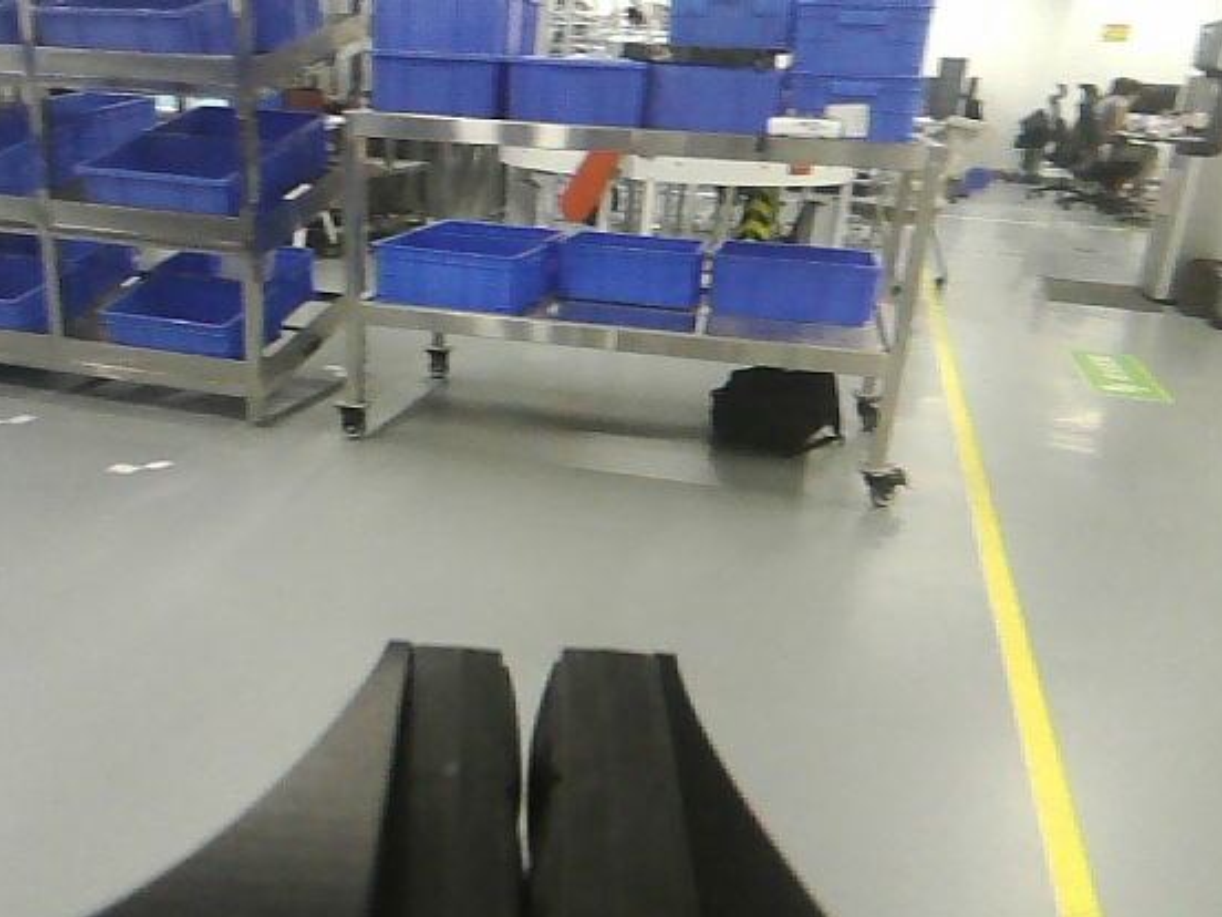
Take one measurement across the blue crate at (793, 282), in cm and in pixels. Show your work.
Actual size ≈ 41.4 cm
Edges: (715, 277), (878, 289)
Size in pixels = sqrt((878 - 715)^2 + (289 - 277)^2) = 163 px
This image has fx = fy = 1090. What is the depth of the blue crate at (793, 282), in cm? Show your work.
Distance = focal length * actual size / size in pixels = 1090 * 41.4 / 163 = 276.8 cm
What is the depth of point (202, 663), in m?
1.854
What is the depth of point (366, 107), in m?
2.841
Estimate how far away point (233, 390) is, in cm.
300.7
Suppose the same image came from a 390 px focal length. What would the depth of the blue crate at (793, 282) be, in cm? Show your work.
Distance = focal length * actual size / size in pixels = 390 * 41.4 / 163 = 99.1 cm
